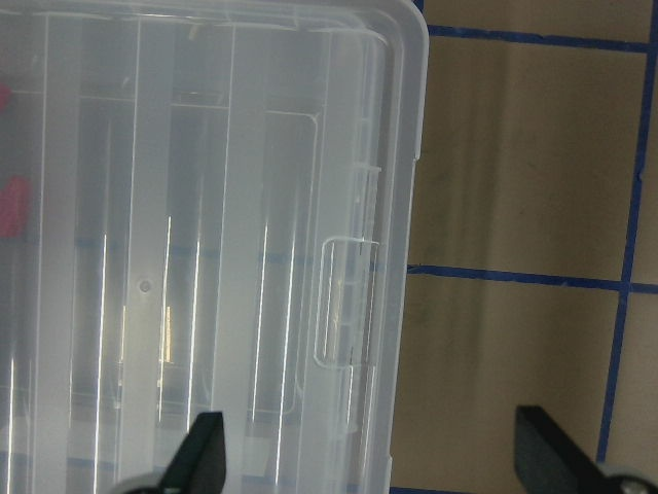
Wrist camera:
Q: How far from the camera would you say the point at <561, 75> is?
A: 47.4 cm
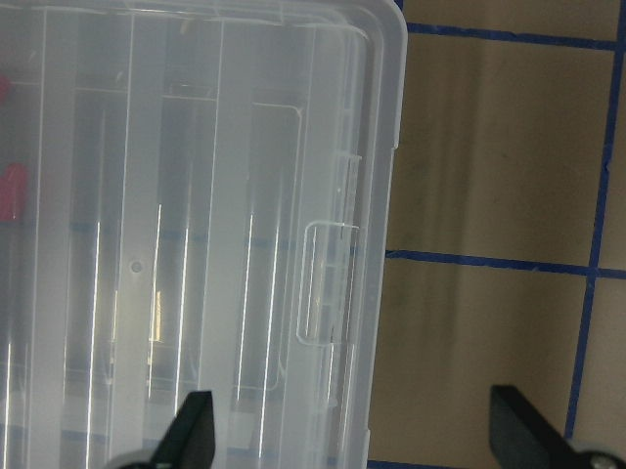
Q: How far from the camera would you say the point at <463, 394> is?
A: 50.1 cm
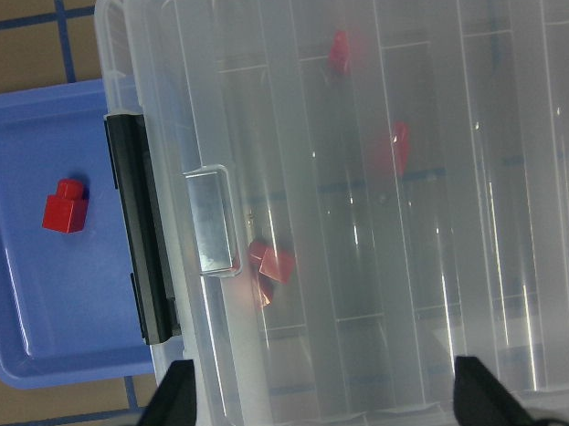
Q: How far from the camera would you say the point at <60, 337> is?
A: 50.4 cm
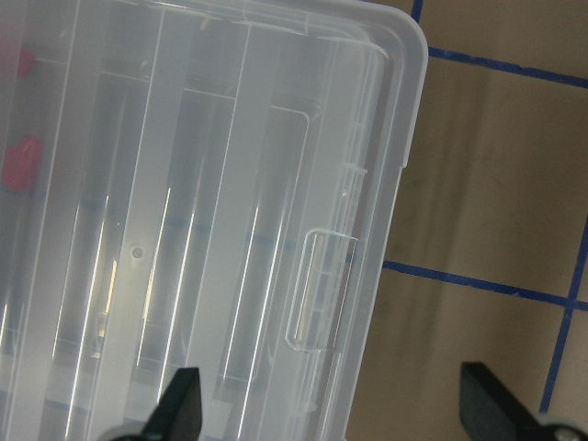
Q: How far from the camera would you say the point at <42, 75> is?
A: 45.6 cm
